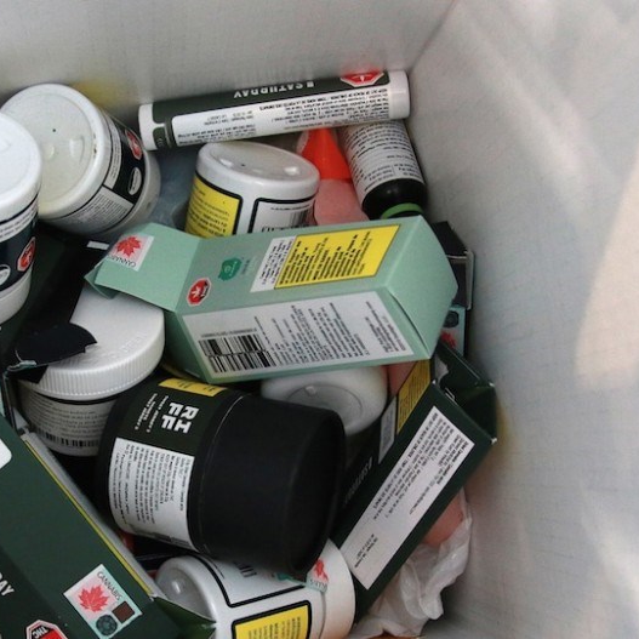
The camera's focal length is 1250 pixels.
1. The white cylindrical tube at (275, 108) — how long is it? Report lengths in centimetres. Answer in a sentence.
My estimate is 10.6 cm.
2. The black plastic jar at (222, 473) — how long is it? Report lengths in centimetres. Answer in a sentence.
My estimate is 8.2 cm.
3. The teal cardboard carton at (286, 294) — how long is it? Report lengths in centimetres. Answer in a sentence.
My estimate is 12.4 cm.
